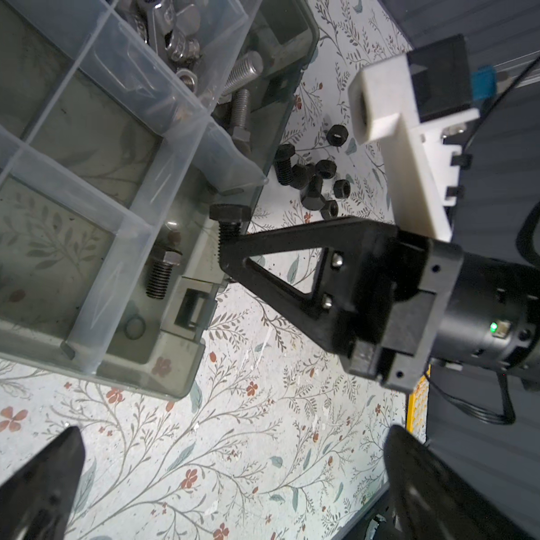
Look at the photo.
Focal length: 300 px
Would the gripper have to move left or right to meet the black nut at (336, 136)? right
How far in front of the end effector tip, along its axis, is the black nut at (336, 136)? 32.0 centimetres
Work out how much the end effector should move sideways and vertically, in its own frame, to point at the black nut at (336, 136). 12.6 centimetres right, 6.0 centimetres up
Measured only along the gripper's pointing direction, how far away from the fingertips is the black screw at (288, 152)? 24.0 centimetres
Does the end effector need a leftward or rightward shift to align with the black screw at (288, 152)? right
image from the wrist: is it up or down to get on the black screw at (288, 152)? up
